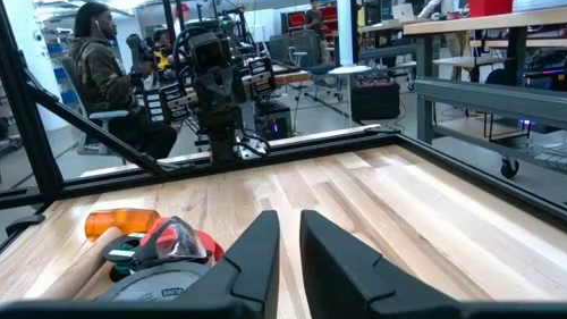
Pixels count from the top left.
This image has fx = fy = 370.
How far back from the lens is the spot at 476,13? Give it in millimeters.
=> Seen from the camera, the spot at 476,13 lies at a depth of 1619 millimeters.
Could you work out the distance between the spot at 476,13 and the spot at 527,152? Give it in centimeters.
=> The straight-line distance between the spot at 476,13 and the spot at 527,152 is 61.5 centimeters.
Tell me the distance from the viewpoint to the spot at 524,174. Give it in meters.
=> The camera sees the spot at 524,174 at a depth of 2.519 meters.
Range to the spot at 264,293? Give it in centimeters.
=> From the lens, the spot at 264,293 is about 6.2 centimeters away.
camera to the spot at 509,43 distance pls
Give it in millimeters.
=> The distance from the camera to the spot at 509,43 is 2112 millimeters.
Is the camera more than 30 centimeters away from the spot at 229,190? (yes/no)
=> yes
